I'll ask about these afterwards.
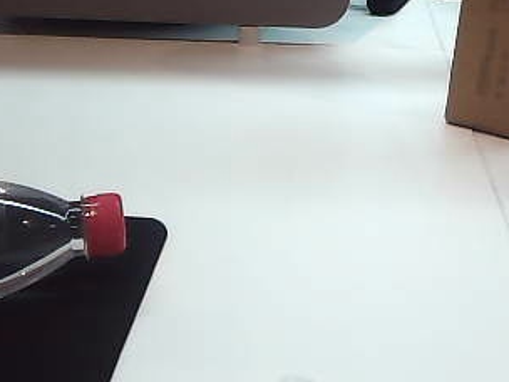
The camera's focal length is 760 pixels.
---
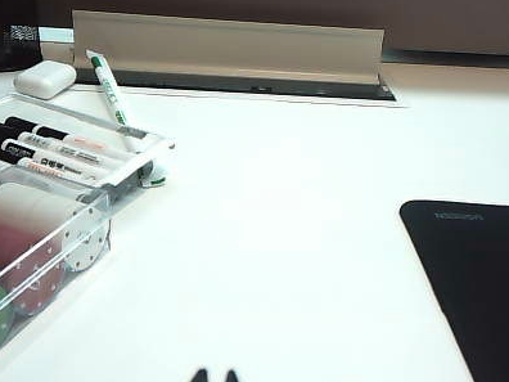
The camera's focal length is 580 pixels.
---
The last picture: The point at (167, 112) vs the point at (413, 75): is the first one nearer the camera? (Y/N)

Y

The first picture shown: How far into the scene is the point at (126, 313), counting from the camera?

It's 39.4 cm away.

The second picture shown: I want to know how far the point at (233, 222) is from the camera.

Its depth is about 41.6 cm.

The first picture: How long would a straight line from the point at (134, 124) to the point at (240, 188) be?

Roughly 13.3 cm.

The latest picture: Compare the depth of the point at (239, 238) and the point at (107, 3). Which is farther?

I'd go with the point at (107, 3).

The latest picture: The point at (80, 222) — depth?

34.2 cm or so.

